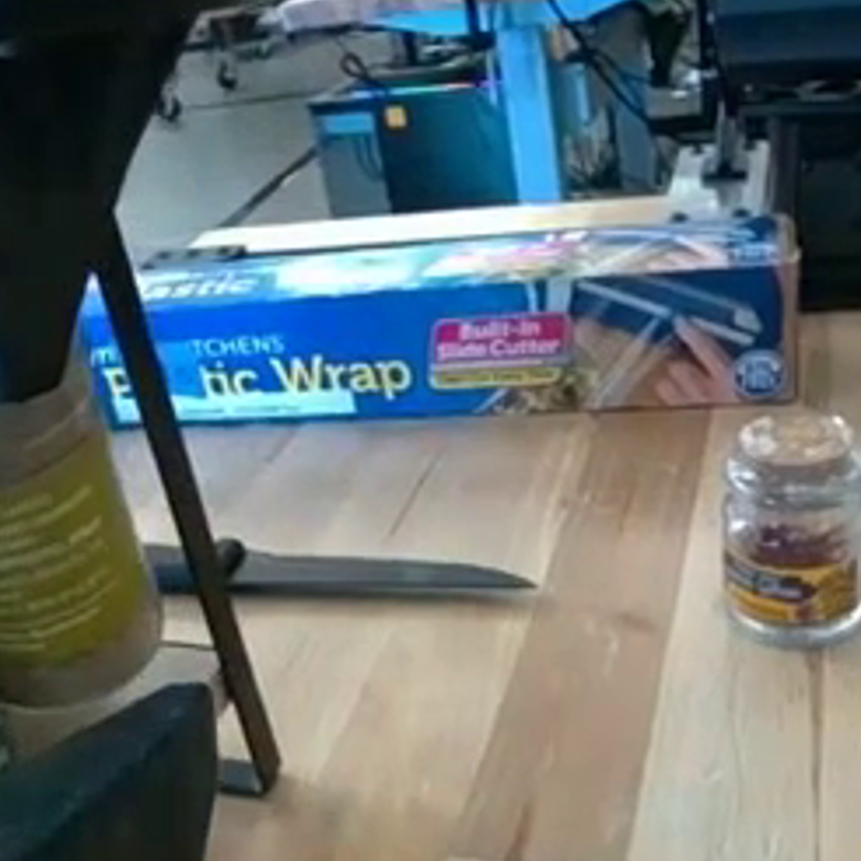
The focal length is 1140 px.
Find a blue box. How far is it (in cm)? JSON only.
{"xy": [572, 316], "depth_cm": 44.6}
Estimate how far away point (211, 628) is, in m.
0.281
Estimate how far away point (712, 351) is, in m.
0.437
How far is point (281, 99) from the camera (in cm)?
394.1
